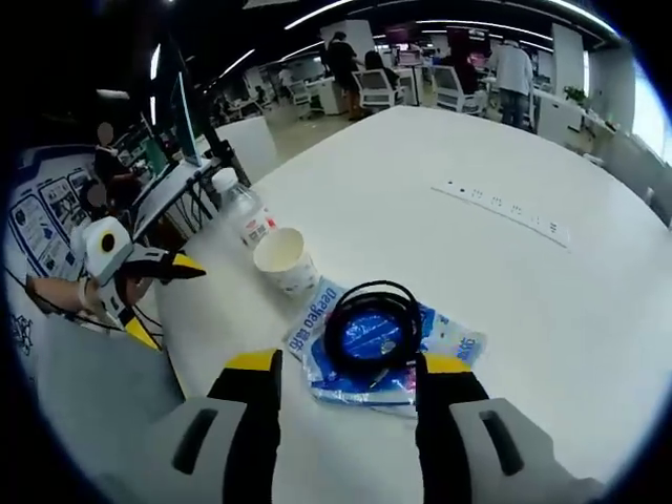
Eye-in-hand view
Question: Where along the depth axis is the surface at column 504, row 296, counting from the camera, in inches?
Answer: Roughly 9.1 in from the viewpoint.

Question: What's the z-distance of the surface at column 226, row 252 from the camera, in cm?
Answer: Its depth is about 41.1 cm.

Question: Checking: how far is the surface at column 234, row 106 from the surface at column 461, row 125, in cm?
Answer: I get 556.1 cm.

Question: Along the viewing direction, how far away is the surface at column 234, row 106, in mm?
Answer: Approximately 3950 mm.

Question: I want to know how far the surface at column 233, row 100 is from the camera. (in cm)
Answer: It's about 384.2 cm away.

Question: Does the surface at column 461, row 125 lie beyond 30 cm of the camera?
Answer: Yes

